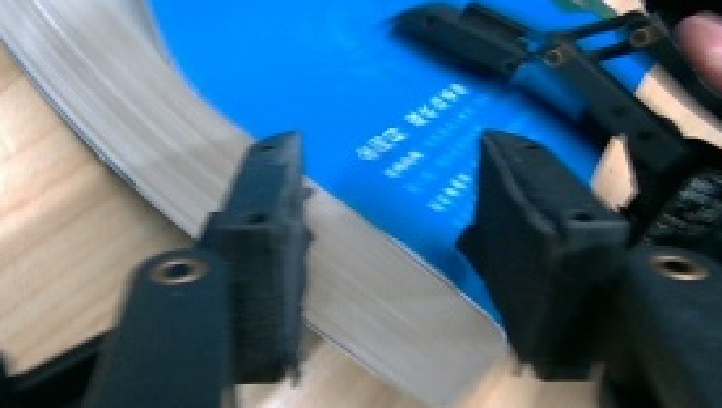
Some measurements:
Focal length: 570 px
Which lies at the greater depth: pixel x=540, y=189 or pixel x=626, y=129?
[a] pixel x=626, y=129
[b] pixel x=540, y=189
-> a
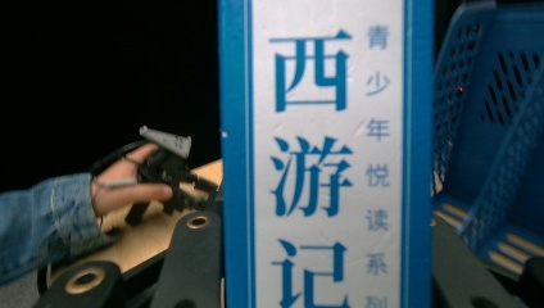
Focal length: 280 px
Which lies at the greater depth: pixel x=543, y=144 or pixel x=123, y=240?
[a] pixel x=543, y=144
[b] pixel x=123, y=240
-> b
